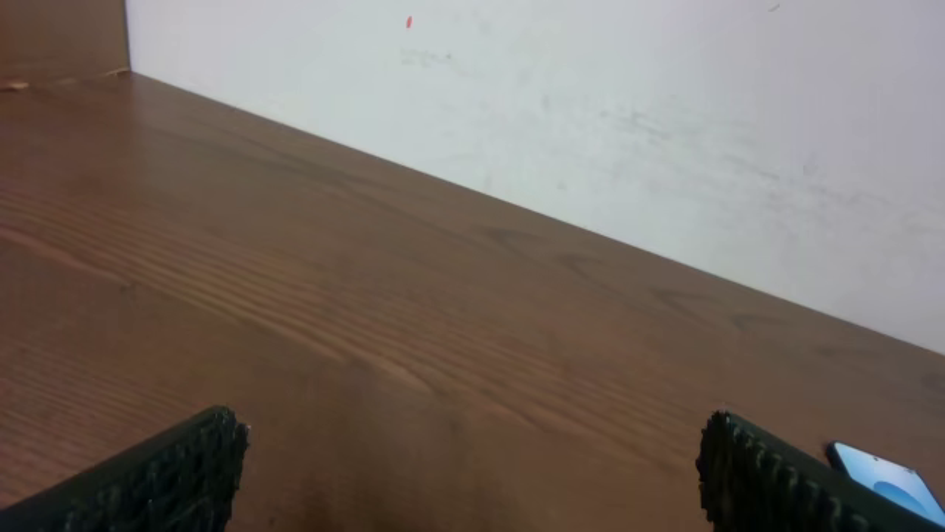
* **L/R of the phone w.r.t. gripper:** right
* **hand-cam up/down offset from the gripper axis to the phone (centimeters; use signs: + is down):** 23.6
* **end effector to the phone axial (centimeters):** 18.6
